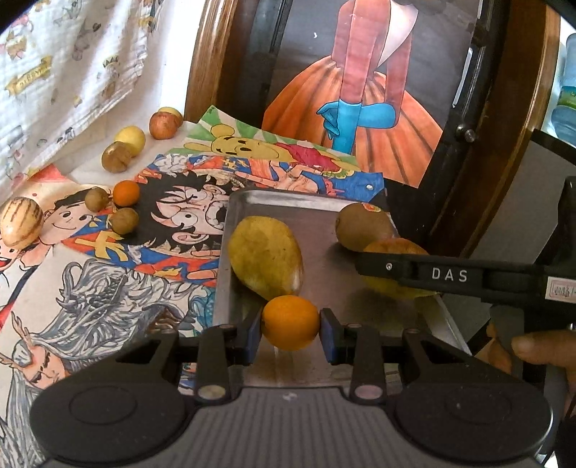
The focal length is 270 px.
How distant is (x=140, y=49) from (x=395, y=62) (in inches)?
27.57

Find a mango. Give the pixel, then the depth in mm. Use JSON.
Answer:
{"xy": [265, 256], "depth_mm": 185}

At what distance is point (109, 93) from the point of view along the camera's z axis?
0.967 ft

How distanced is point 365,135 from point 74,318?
86.1cm

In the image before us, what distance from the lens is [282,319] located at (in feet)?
0.425

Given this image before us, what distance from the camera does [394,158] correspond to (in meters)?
0.823

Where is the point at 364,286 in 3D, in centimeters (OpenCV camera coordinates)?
(7.1, 3.4, 24.7)

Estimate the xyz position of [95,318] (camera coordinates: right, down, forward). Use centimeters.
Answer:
(-13.5, 4.7, 14.5)

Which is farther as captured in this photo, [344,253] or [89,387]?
[344,253]

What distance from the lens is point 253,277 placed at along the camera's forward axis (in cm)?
18.8

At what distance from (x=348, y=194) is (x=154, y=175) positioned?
0.924 feet

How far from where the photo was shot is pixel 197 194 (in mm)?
314

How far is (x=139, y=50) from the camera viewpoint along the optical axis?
1.033ft

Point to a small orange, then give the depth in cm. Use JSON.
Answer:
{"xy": [290, 321], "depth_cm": 12.8}

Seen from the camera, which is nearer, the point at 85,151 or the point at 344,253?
the point at 344,253

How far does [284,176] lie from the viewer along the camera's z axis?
0.382m

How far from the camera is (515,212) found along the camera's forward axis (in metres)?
0.539

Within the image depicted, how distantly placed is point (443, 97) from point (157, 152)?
0.859 metres

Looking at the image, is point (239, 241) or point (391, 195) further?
point (391, 195)
